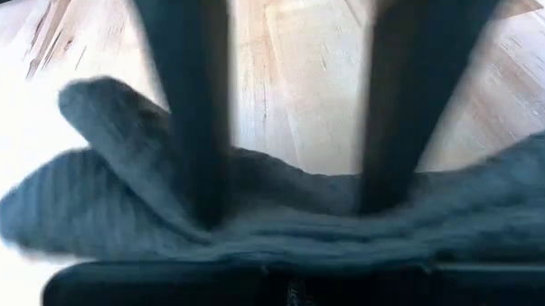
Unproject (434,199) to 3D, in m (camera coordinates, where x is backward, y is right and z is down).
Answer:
(-0.096, 0.053, 0.015)

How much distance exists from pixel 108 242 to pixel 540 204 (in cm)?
14.3

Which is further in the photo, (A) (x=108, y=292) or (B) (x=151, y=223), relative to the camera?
(B) (x=151, y=223)

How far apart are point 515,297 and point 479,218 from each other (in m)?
0.068

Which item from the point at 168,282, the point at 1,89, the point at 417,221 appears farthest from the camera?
the point at 1,89

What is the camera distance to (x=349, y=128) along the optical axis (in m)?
0.112

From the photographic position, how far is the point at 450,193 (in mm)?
96

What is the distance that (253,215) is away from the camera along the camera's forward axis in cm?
10.1

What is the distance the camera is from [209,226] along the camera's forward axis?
0.099m

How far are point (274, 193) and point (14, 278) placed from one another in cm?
10.0

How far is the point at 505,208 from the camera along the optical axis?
0.094m

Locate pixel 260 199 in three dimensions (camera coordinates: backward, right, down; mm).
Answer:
(-104, -4, 16)

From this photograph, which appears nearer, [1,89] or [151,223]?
[151,223]

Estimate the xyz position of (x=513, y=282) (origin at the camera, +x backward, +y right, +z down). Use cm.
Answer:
(-3.5, 2.9, 1.6)

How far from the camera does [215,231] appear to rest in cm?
9.9

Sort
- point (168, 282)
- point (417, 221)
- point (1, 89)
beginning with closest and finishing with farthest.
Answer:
point (168, 282), point (417, 221), point (1, 89)

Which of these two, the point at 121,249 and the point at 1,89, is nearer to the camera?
the point at 121,249

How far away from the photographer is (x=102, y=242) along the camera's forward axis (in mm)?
102

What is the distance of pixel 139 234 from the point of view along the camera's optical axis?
0.102m

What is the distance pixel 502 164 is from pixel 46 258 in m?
0.165

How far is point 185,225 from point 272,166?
37 millimetres

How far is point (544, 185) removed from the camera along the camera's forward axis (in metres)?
0.093

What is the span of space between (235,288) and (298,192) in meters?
0.069
